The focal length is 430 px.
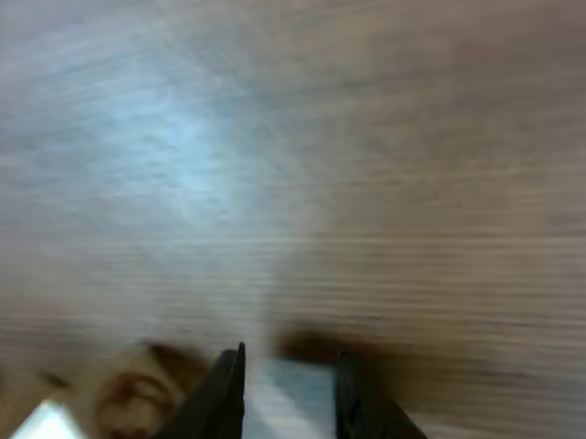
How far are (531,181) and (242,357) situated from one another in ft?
0.221

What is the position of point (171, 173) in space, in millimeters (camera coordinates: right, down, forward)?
(-30, -11, 106)

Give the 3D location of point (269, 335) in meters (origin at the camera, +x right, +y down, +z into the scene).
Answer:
(-0.006, 0.028, 0.103)

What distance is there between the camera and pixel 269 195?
0.098 metres

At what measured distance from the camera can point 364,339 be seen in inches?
3.75

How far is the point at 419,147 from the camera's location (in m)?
0.085

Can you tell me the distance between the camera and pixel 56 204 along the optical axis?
121 mm

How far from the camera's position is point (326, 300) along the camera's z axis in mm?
97

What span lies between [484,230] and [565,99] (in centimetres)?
2.7

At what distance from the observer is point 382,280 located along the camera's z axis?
0.301ft

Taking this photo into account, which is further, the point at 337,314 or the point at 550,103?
the point at 337,314

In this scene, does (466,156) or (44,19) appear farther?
(44,19)

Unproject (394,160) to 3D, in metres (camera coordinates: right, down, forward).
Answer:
(0.021, -0.012, 0.087)

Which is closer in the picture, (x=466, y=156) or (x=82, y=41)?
(x=466, y=156)

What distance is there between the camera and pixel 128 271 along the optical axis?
115 mm

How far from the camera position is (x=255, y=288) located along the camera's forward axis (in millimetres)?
103

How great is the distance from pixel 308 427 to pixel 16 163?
0.359 feet

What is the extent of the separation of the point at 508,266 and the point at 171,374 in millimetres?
87

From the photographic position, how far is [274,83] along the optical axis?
0.305ft

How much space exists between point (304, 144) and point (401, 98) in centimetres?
2.2

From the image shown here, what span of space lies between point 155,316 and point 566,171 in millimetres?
100
